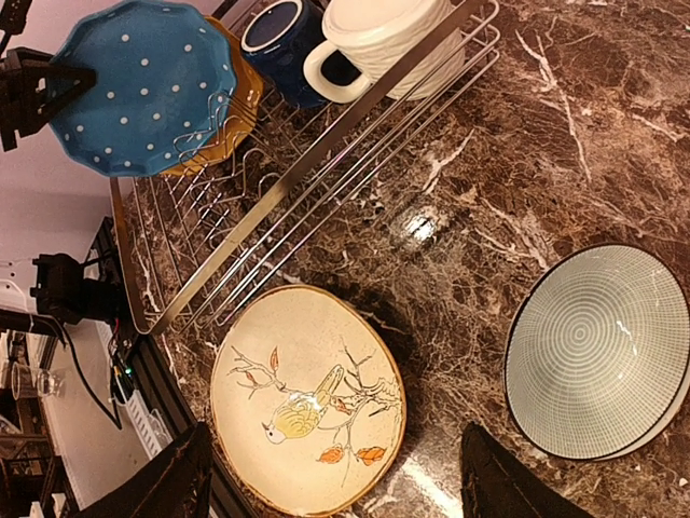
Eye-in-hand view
Should someone behind the camera, looking the same way, grab the blue plate at pixel <159, 58> with their right or left hand if they want to reach across their body?
A) right B) left
A
Suppose the arm on whichever side of the frame is closer handles the blue plate at pixel <159, 58>. Is that the right-side arm?
A) no B) yes
A
